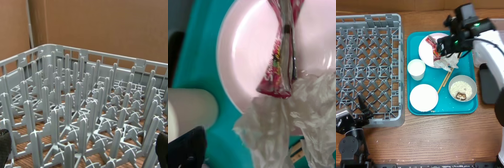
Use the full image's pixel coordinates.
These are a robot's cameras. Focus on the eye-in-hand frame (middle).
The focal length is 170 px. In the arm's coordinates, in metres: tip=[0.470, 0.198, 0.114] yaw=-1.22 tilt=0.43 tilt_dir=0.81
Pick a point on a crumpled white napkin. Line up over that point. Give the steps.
Crumpled white napkin: pixel (316, 111)
Where the gripper would land: (290, 104)
Error right in the picture ≈ 0.028 m
Error up in the picture ≈ -0.006 m
Picture right, in the arm's axes = (cos(yaw), sin(yaw)) = (cos(-1.22), sin(-1.22)) = (0.344, -0.939)
Picture up, in the arm's axes = (-sin(yaw), cos(yaw)) = (0.939, 0.344)
Move = error right × picture right + error up × picture up = 0.028 × (0.344, -0.939) + (-0.006) × (0.939, 0.344) = (0.004, -0.028) m
Goal = tip + move = (0.470, 0.198) + (0.004, -0.028) = (0.474, 0.170) m
Length of the move = √(0.004² + (-0.028)²) = 0.028 m
Already lined up (within 0.02 m)? 0.028 ≥ 0.02, so no
